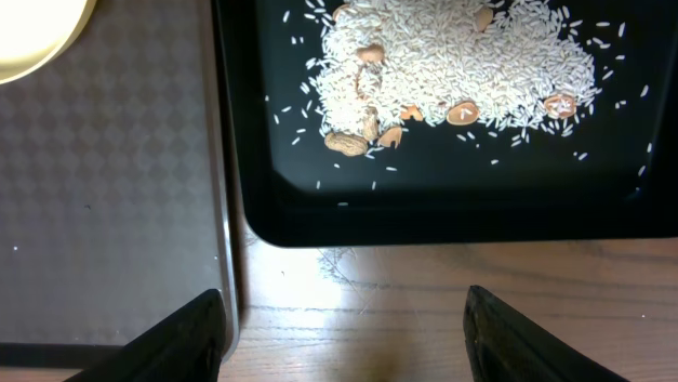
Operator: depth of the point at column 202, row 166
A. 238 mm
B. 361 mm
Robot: A. 238 mm
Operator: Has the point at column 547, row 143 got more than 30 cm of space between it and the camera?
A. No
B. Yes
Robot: A. No
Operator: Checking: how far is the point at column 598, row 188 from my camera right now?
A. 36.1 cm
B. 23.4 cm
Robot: B. 23.4 cm
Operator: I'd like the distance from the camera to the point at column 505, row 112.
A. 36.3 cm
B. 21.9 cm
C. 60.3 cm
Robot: B. 21.9 cm
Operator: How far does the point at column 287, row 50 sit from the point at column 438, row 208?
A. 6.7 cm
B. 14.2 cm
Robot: B. 14.2 cm
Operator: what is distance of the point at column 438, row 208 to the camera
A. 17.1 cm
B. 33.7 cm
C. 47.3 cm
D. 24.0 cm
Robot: D. 24.0 cm
